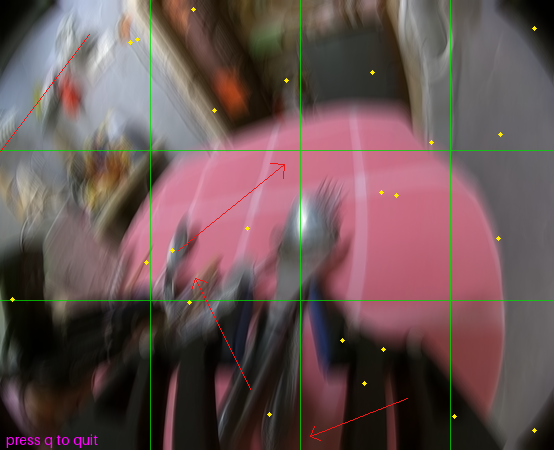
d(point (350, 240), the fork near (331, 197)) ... 43 millimetres.
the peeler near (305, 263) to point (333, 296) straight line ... 26 millimetres.
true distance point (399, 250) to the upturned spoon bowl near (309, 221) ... 61 millimetres.
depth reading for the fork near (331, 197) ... 160 millimetres.
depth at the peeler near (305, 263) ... 125 millimetres.
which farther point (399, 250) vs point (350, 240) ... Point (350, 240).
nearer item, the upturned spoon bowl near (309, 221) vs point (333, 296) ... Point (333, 296).
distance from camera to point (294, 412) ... 79 millimetres.
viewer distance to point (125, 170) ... 645 millimetres.
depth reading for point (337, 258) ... 129 millimetres.
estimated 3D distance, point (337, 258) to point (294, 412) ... 94 millimetres.
